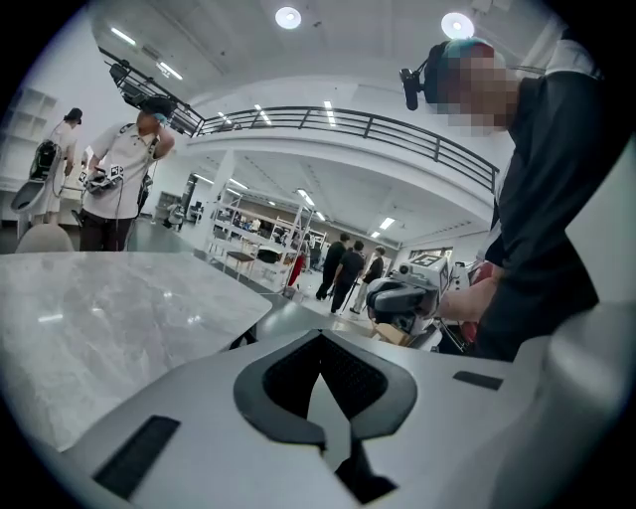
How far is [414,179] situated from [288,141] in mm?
2179

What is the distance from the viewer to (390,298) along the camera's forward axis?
8.30 inches

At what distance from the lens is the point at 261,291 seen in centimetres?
238.4

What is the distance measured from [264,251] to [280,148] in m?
1.946

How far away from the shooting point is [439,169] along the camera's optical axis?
1.652 meters

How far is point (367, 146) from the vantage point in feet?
6.203

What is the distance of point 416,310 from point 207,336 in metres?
0.476

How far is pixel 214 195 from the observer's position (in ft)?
9.235

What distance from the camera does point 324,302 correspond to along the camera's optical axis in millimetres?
3546

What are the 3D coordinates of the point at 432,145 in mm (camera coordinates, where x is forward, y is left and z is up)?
(1884, -2020, 1937)

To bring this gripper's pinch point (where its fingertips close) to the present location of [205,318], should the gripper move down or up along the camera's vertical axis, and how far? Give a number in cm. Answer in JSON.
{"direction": "down", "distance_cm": 12.9}

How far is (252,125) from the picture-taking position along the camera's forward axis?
8.810ft

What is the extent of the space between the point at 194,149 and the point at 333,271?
516.3 cm

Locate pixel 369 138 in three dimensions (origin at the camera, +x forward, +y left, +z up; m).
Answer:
(2.138, -0.896, 2.038)

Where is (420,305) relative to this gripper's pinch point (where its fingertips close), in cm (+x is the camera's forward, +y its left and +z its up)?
(11.8, -17.5, -3.5)

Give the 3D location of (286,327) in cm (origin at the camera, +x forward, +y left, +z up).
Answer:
(167.0, 36.7, -85.7)

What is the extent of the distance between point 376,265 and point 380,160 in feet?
7.527

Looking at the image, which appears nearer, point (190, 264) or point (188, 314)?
point (188, 314)

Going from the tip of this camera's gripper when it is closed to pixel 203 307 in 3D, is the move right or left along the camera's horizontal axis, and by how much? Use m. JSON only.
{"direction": "left", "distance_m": 0.370}

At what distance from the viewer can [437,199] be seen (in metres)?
1.852

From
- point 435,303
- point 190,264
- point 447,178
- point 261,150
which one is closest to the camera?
point 435,303

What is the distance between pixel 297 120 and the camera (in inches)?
94.14

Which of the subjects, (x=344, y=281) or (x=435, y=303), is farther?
(x=344, y=281)

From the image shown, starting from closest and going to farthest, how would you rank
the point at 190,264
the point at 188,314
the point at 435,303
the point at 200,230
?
the point at 435,303
the point at 188,314
the point at 190,264
the point at 200,230

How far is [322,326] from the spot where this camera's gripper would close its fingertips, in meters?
2.090

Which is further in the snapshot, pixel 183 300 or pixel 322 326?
pixel 322 326

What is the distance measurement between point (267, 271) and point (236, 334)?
3212 mm
